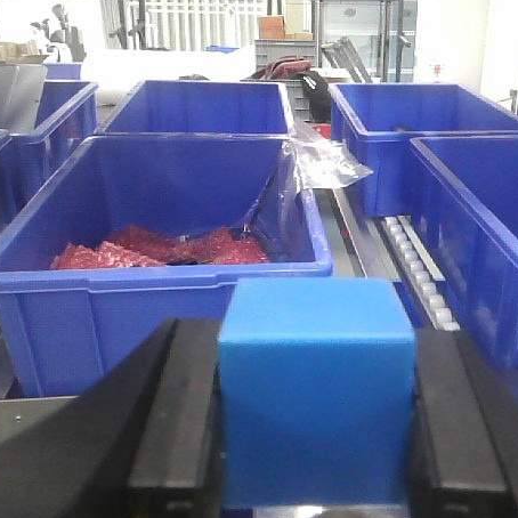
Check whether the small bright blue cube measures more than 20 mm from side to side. yes
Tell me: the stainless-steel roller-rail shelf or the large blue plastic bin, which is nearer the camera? the large blue plastic bin
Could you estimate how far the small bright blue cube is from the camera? 96 mm
